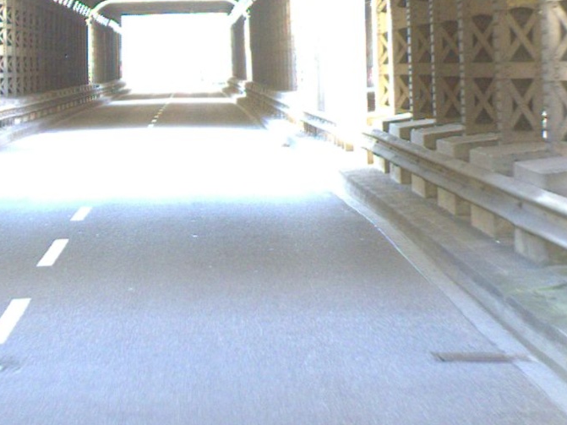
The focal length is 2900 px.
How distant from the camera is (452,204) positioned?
26305 mm

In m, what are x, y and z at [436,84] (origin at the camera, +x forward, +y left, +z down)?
(37.57, -1.98, -1.66)

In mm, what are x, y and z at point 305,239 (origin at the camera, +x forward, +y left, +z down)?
(24307, -185, 225)

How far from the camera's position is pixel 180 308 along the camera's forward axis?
18167mm

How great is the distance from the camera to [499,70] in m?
27.6

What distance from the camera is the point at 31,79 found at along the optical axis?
248ft

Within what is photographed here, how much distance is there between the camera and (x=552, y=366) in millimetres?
15055

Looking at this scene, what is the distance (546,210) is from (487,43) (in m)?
11.5

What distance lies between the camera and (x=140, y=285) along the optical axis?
19974mm

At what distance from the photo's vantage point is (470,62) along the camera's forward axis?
30982 mm

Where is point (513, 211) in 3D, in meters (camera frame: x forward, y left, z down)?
(22.35, -1.77, -0.01)

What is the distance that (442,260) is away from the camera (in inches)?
865

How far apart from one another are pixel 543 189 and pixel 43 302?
346cm

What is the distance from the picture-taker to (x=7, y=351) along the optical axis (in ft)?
51.8

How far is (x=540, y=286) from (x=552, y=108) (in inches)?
277

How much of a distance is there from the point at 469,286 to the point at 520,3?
8.27 metres
